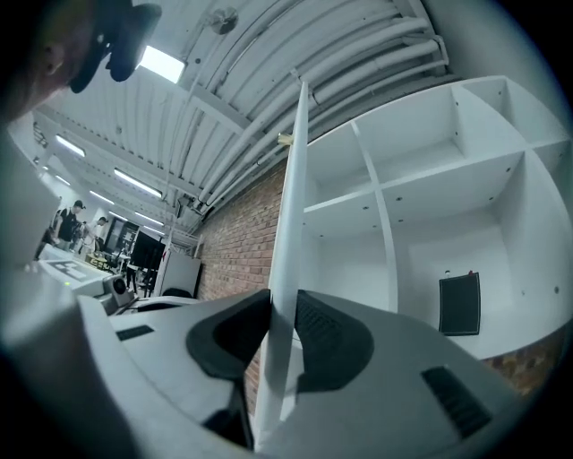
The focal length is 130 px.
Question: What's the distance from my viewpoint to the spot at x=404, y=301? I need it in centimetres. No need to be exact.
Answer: 29 centimetres.

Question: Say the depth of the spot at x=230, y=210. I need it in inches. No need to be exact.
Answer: 74 inches.

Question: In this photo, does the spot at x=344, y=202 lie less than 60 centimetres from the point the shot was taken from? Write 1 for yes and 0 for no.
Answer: 1

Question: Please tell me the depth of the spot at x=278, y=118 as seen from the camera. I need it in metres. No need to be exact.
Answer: 1.20 metres.

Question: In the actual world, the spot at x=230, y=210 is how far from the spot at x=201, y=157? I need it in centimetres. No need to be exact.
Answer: 97 centimetres.

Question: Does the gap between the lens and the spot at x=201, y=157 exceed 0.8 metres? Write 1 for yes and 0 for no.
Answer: 1

